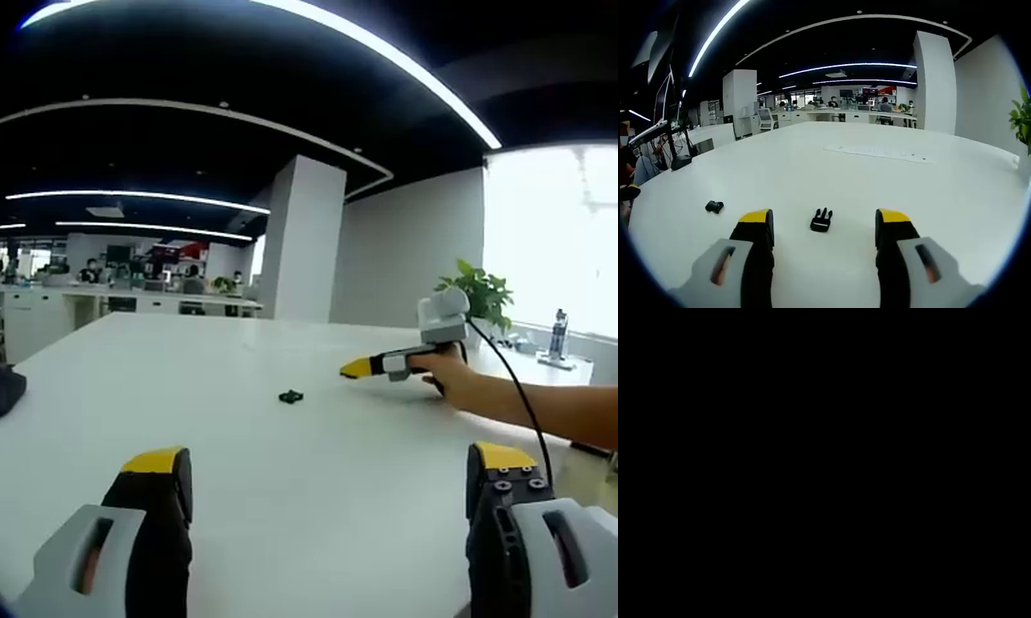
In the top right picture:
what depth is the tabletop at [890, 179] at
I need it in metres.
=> 0.207 metres
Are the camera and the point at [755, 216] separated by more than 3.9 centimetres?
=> Yes
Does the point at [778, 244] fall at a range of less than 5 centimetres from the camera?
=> No
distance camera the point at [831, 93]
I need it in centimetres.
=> 507.2 centimetres
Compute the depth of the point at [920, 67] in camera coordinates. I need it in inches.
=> 67.8 inches
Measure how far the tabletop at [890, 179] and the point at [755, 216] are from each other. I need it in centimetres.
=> 20.3 centimetres
